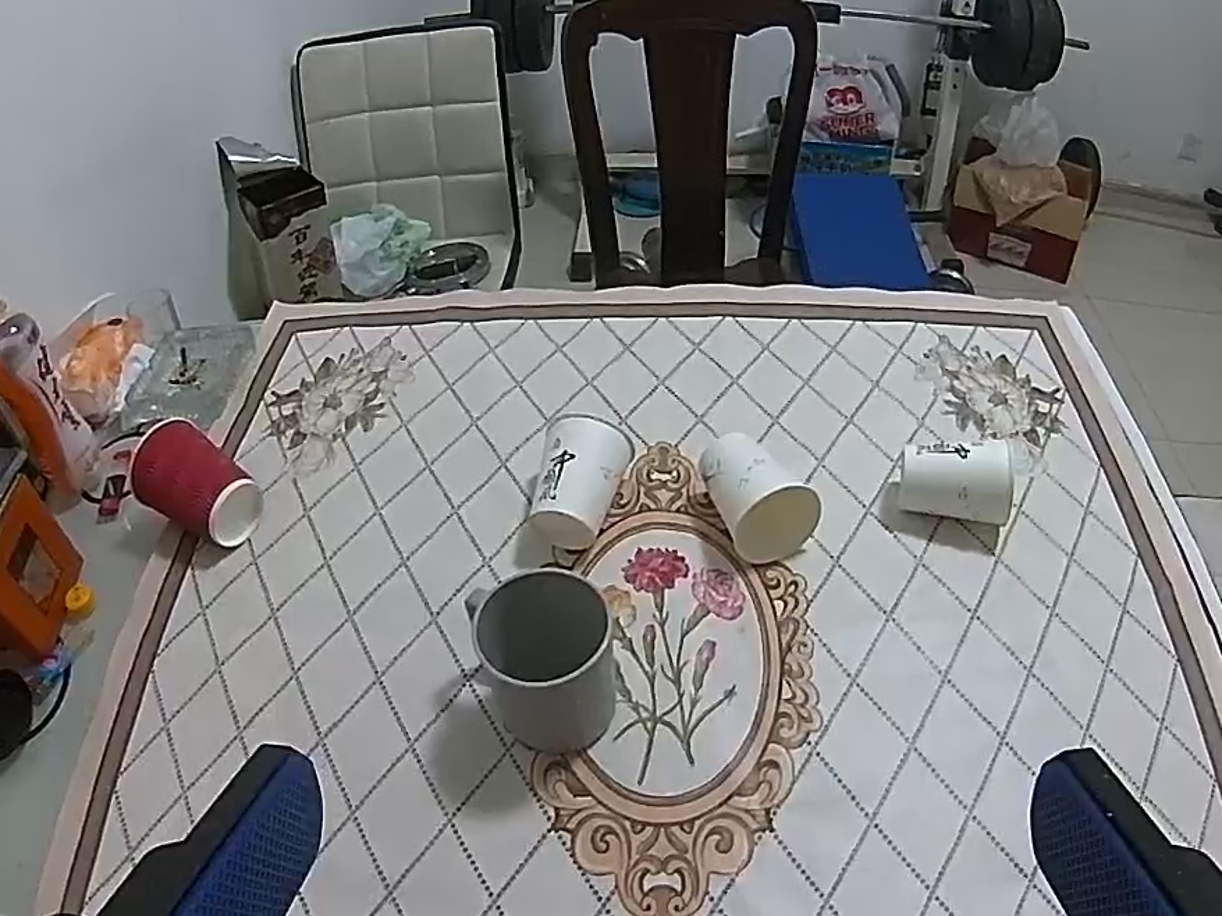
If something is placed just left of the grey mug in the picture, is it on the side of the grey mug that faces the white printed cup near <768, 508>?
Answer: no
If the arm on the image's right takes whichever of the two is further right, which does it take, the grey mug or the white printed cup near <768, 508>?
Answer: the white printed cup
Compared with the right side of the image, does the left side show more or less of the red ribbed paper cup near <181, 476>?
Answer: more
